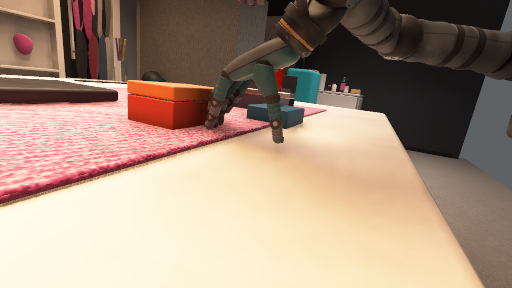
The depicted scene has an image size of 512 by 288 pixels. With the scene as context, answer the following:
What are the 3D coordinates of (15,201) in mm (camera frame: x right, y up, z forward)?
(-152, -36, 153)

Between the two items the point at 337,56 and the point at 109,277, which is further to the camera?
the point at 337,56

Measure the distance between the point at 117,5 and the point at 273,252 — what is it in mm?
3869

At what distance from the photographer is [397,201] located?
218 millimetres

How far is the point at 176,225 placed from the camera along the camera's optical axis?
0.147 m

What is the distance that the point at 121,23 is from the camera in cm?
341.3

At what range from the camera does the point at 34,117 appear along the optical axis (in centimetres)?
34.1

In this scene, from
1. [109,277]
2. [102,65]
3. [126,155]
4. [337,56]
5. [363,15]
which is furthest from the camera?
[337,56]

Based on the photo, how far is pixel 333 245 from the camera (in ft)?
0.476

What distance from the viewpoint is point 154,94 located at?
0.363 metres

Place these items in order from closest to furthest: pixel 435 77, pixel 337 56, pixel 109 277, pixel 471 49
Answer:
pixel 109 277, pixel 471 49, pixel 435 77, pixel 337 56

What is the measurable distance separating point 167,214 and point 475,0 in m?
5.225

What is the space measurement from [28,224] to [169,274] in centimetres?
9.0

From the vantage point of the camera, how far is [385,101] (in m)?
4.304

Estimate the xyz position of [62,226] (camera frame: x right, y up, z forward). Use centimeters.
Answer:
(-10.8, -4.6, 13.5)

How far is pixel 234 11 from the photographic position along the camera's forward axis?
9.008 ft

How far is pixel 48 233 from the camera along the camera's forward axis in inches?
5.04

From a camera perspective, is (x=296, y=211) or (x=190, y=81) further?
(x=190, y=81)

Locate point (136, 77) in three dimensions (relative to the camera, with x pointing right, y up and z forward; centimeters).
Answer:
(-187.5, 104.4, 379.5)

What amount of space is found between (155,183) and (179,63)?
10.953 feet

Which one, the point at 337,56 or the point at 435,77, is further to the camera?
the point at 337,56

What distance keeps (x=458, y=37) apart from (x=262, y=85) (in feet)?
1.288

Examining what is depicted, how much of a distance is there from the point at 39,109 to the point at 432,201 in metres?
0.564
